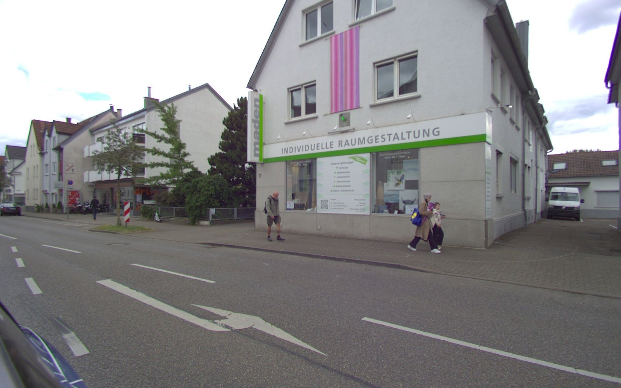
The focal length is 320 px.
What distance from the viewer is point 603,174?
93.2 ft

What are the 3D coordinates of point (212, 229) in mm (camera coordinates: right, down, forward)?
(-4836, 1816, 16724)

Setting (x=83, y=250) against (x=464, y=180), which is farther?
(x=83, y=250)

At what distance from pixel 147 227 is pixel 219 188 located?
464 centimetres

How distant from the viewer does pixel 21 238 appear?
13.4 metres

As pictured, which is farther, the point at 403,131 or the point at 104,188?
the point at 104,188

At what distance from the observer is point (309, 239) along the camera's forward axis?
11755 millimetres

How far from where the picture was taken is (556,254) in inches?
315

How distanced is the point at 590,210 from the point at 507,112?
82.3ft

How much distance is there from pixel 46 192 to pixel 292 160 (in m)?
41.0

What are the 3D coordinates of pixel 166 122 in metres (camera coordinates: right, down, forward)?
(-10.47, -5.10, 24.17)

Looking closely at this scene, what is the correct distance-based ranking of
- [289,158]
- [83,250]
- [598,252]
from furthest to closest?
[289,158], [83,250], [598,252]

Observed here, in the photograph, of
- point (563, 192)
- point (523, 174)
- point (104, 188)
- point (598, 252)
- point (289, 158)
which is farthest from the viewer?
point (104, 188)

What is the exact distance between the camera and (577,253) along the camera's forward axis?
26.3 feet

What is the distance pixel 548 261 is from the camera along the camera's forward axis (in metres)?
7.35

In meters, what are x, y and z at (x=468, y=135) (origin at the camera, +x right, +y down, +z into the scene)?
(4.75, -1.62, 9.39)

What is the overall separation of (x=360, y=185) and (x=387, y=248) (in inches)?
114

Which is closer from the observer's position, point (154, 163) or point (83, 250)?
point (83, 250)

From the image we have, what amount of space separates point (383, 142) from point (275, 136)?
5391mm

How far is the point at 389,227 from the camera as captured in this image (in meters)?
10.9

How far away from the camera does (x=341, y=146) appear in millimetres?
12187

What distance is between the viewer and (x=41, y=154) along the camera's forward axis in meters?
41.0

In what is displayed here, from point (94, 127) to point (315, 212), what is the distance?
36437mm
